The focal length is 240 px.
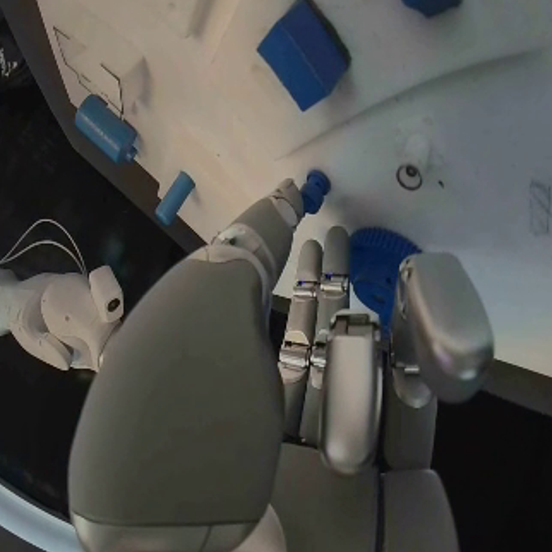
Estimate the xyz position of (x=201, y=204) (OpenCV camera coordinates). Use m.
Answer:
(-0.074, -0.058, 0.222)

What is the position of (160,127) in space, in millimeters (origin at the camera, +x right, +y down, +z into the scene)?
(-92, -100, 163)

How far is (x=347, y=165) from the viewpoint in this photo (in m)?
0.104

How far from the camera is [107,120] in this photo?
0.539 ft

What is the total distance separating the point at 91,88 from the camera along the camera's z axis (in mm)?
131

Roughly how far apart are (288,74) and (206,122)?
9.4 centimetres

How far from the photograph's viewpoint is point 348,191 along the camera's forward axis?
4.52 inches

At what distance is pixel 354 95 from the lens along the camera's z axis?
0.069 m

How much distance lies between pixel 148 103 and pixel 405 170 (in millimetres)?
175

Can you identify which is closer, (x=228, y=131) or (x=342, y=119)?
(x=342, y=119)

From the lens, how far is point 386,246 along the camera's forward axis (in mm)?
116

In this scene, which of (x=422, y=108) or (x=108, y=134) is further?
(x=108, y=134)

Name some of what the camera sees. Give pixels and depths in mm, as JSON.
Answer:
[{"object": "blue gear", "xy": [386, 261], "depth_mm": 120}]

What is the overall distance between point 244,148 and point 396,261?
0.336 feet

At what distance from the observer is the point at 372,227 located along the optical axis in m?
0.124

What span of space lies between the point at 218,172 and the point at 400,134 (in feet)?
0.433

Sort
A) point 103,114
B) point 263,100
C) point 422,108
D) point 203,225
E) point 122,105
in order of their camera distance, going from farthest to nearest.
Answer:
point 203,225, point 103,114, point 122,105, point 263,100, point 422,108

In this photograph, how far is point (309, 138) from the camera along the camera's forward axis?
96mm
